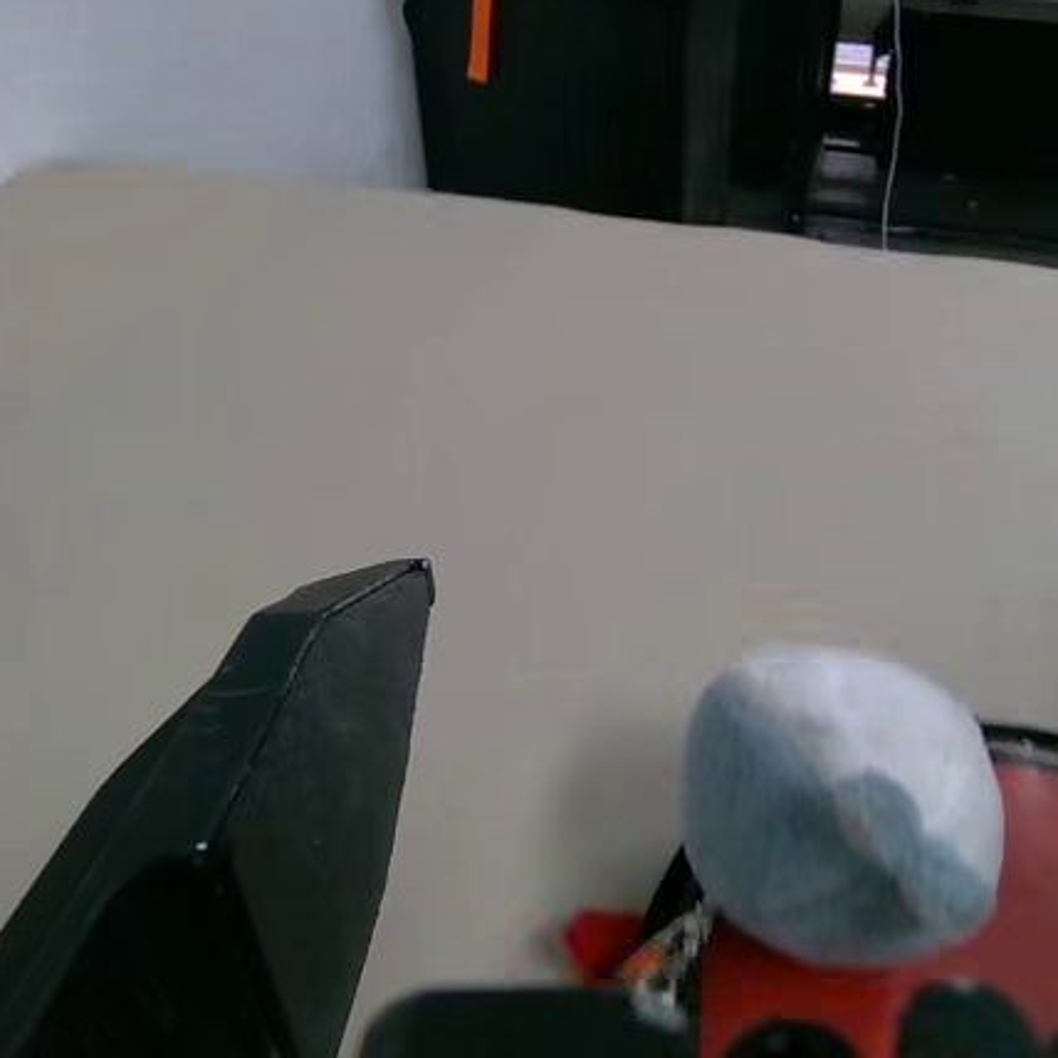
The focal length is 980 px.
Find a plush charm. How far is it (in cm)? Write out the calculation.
Pixel: (841, 784)
Opposite edges: (685, 807), (999, 807)
Apparent span = 999 - 685 = 314 px
Physical span ~ 7.1 cm
Depth = focal length * physical span / apparent span = 980 * 7.1 / 314 = 22.2 cm
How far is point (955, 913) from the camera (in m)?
0.202
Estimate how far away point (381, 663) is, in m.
0.088
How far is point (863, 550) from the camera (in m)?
0.384
